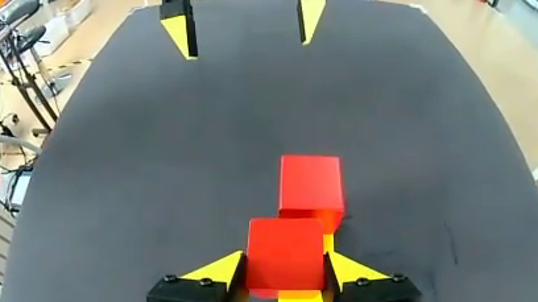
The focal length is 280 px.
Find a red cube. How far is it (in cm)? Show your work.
Pixel: (310, 177)
Edge pixels: (280, 193), (343, 195)
Span in the image = sqrt((343 - 280)**2 + (195 - 193)**2) = 63 px
Physical span ~ 2.9 cm
Distance from the camera = focal length * physical span / span in the image = 280 * 2.9 / 63 = 12.9 cm
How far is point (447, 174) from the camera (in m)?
0.277
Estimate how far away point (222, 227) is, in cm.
23.3
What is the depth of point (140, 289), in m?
0.192
